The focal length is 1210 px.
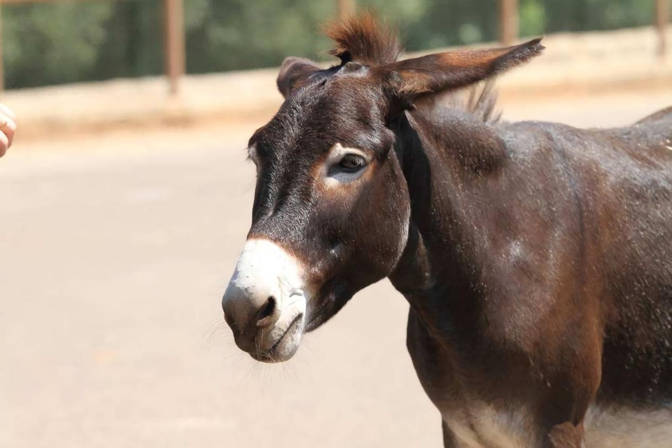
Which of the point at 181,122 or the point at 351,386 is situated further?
the point at 181,122

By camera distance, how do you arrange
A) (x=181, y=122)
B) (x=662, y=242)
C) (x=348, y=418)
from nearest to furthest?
(x=662, y=242), (x=348, y=418), (x=181, y=122)

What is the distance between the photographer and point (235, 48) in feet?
49.3

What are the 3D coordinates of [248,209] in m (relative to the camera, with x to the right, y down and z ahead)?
(-0.75, -0.12, 10.34)

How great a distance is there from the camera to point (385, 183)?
334 centimetres

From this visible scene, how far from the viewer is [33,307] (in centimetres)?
785

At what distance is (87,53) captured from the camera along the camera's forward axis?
48.7 feet

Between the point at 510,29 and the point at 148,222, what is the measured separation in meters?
7.51

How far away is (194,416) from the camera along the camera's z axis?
6.12m

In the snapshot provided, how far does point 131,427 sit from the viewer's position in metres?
6.02

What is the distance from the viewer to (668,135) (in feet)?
13.8

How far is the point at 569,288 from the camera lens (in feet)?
12.0

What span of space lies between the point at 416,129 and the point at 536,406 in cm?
91

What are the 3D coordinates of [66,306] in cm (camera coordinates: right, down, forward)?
(-174, 53, 787)

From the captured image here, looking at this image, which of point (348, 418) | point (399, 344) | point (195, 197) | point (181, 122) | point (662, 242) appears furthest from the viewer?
point (181, 122)

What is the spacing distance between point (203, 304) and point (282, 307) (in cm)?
484

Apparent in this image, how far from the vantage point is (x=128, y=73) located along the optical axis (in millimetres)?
14961

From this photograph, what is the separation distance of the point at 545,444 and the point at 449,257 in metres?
0.63

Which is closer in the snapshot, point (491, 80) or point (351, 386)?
point (491, 80)

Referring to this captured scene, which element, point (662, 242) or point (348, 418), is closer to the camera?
point (662, 242)

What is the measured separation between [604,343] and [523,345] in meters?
0.33

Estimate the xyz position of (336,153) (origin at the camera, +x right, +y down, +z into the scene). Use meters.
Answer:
(0.00, -0.19, 3.23)

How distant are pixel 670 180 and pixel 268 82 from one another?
1080 centimetres
